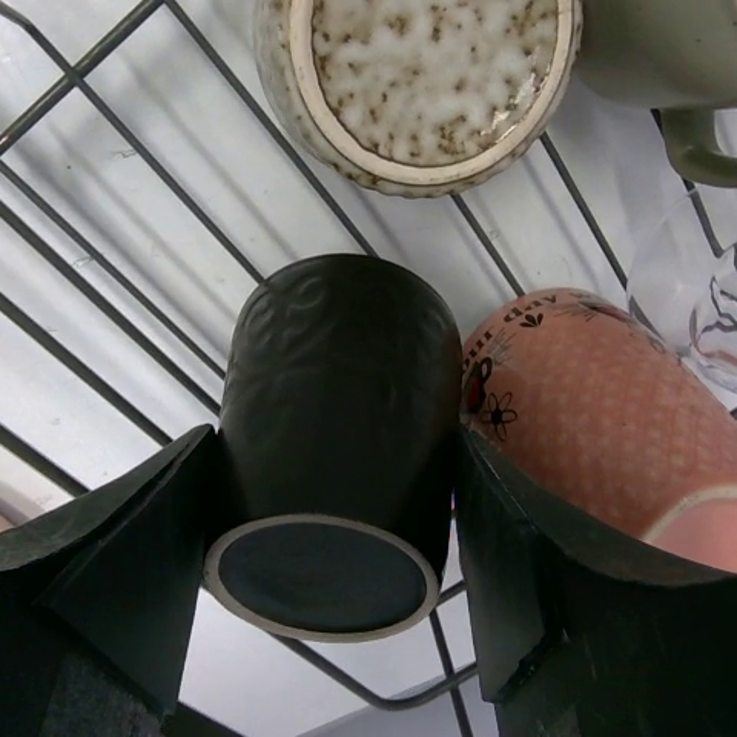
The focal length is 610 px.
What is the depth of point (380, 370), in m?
0.135
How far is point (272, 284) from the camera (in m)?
0.154
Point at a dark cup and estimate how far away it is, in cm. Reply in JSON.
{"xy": [341, 390], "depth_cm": 12.9}
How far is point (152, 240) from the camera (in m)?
0.194
